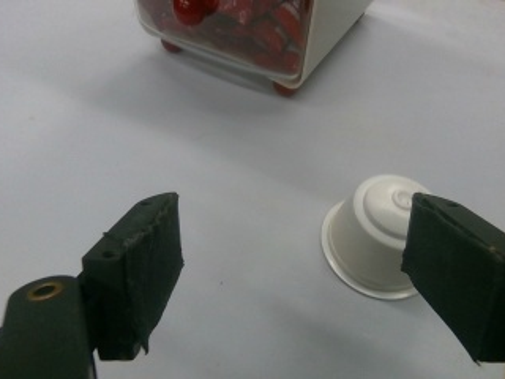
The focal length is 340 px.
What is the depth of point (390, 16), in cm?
29.7
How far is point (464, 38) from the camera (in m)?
0.282
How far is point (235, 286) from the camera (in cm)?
14.6
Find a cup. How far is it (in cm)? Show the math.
Position in the image: (370, 237)
Endpoints: (364, 294), (379, 176)
Apparent size = √((379 − 364)² + (294 − 176)²) = 119 px
True size ≈ 5.0 cm
Distance from the camera = focal length × true size / apparent size = 340 × 5.0 / 119 = 14.3 cm
